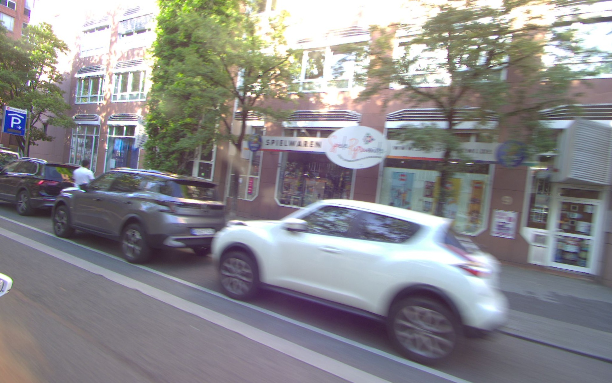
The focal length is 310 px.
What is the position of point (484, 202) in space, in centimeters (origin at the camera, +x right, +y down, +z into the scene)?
(623, 8, 1108)

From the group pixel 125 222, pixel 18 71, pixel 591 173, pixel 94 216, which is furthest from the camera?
pixel 18 71

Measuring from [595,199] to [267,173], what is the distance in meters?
12.7

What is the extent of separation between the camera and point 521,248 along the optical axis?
1037 cm

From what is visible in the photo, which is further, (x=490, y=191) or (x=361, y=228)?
(x=490, y=191)

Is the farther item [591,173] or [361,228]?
[591,173]

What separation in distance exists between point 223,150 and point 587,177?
14294 mm

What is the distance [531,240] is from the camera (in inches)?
406

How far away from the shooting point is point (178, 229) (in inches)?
217

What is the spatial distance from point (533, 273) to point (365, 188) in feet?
20.4

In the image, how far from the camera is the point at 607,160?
29.6ft

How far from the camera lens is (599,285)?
8.85 metres

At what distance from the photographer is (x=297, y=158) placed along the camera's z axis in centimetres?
1636

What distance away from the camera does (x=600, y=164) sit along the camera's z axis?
894cm

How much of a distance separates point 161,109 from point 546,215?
55.9 feet

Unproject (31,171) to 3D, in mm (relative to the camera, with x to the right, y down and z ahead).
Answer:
(-8205, -822, 9360)

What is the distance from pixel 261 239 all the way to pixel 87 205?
14.1ft

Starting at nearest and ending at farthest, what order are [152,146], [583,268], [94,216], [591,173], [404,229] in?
[404,229]
[94,216]
[591,173]
[583,268]
[152,146]

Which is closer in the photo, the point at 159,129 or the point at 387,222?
the point at 387,222

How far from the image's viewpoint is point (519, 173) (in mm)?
10474

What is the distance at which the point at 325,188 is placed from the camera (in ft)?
69.4

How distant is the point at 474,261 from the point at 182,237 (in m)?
4.51

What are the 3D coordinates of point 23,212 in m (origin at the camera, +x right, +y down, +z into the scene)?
(-8.23, 0.34, 9.11)
